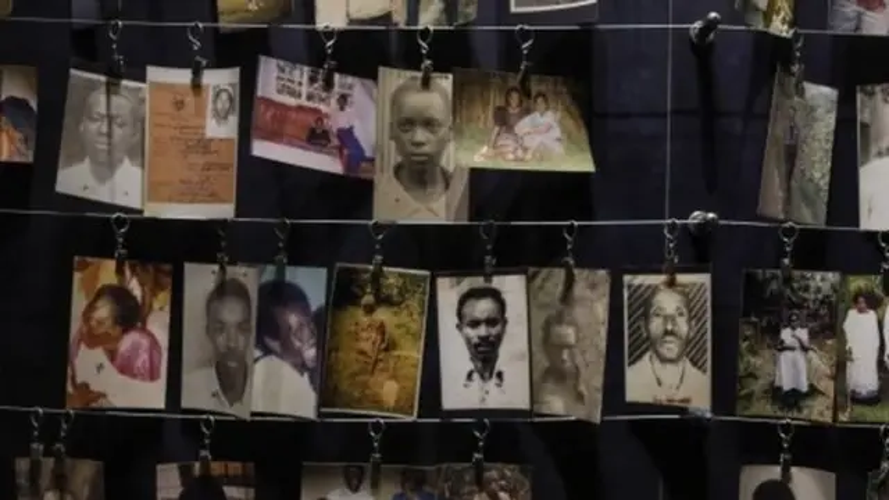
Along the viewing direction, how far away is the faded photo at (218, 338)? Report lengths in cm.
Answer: 195.9 cm.
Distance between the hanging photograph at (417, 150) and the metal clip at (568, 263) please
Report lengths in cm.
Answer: 18.8 cm.
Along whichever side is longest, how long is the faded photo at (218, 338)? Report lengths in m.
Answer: 0.145 m.
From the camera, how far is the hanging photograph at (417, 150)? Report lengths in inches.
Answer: 77.0 in.
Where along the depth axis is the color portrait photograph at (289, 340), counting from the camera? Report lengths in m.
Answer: 1.957 m.
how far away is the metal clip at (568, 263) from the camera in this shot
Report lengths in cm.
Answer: 194.7 cm.
